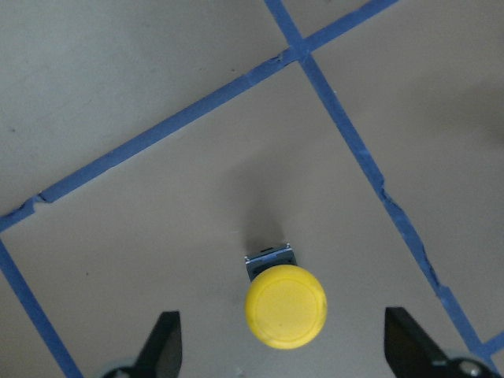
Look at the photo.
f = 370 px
Query: Q: fingertip offset to the small yellow-capped push-button at pixel (286, 303) in gripper frame? Use a full sentence.
Result: Measured from the fingertips in the gripper frame, the small yellow-capped push-button at pixel (286, 303) lies 0.1 inches to the right, 0.1 inches up and 0.5 inches forward.
